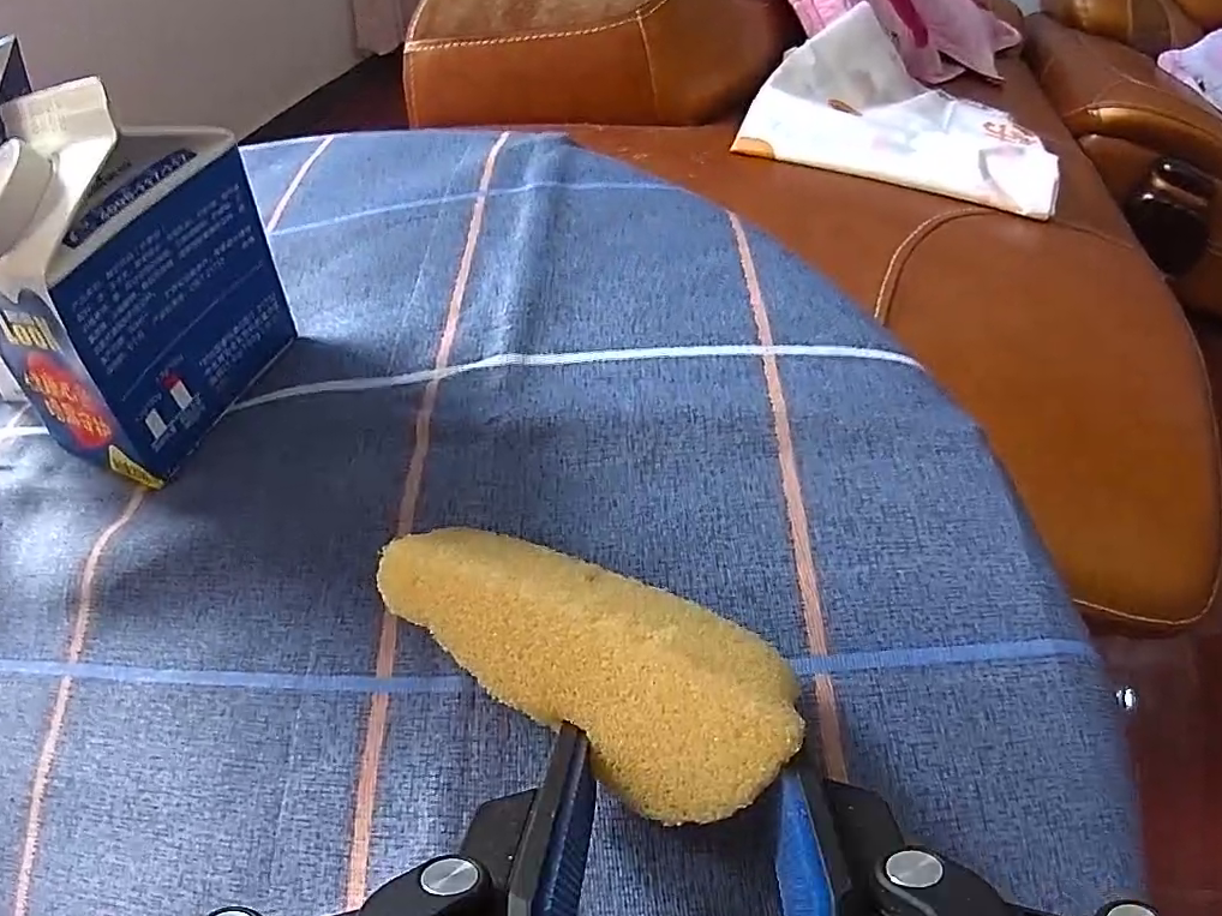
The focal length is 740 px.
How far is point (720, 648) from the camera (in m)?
0.12
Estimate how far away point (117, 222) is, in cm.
12.9
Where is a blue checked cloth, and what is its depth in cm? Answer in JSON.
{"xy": [89, 714], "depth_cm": 13.3}
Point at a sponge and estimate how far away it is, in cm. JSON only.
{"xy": [682, 704], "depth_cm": 10.7}
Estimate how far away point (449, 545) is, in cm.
13.7
